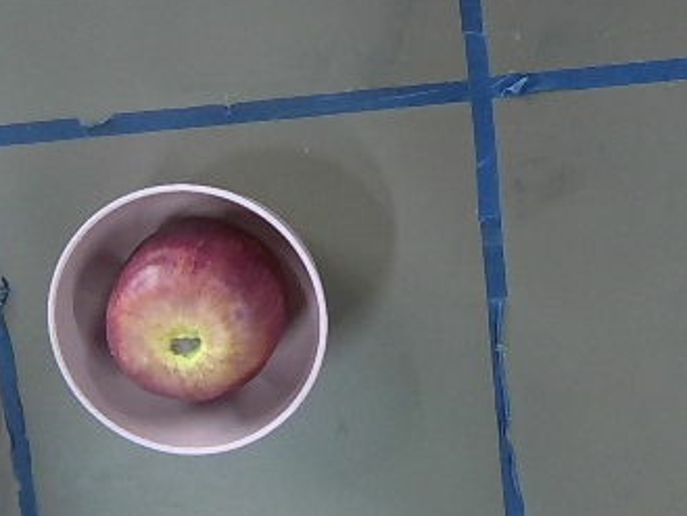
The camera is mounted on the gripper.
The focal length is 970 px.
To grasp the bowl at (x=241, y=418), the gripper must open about 120 millimetres.
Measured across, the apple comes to 73 millimetres.
